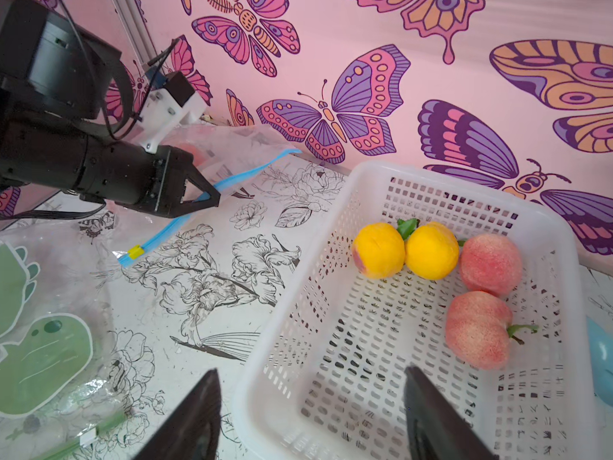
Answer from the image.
For someone facing the lens head-on, which arm, right or left, could reach the peach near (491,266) without crossing their body? Answer: Left.
Could a small leftward step, from the camera's view, help line the gripper up with the peach? Answer: No.
